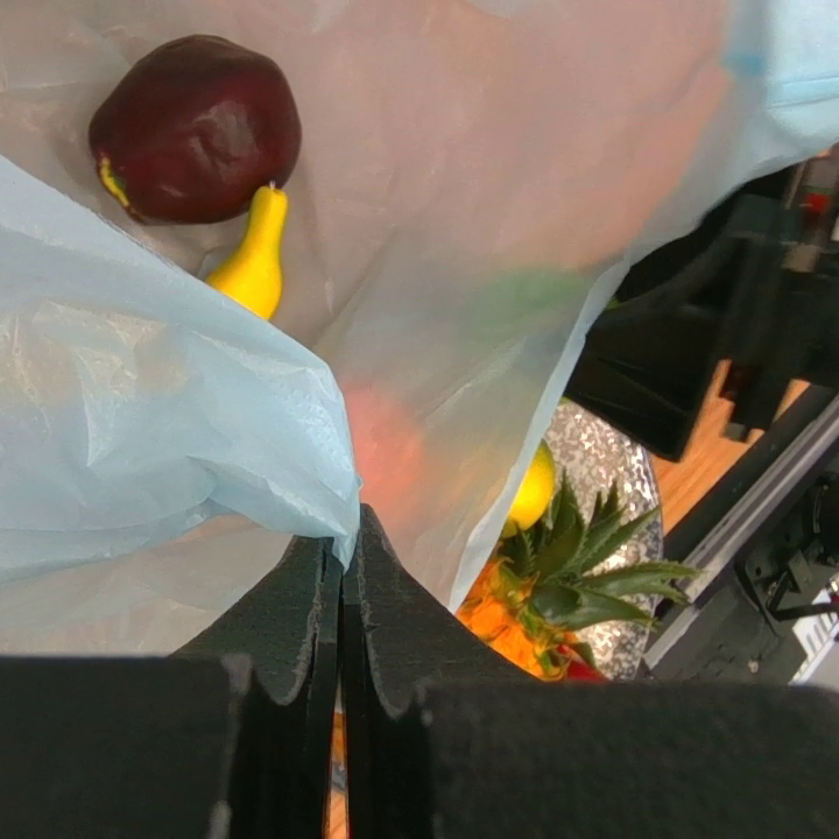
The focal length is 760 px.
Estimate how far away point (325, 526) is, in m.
0.126
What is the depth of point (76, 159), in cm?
33.5
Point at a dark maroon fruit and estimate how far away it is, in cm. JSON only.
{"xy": [192, 129], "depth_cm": 29.8}
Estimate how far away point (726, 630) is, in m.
0.510
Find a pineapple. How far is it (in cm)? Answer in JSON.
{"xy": [540, 596], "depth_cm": 32.5}
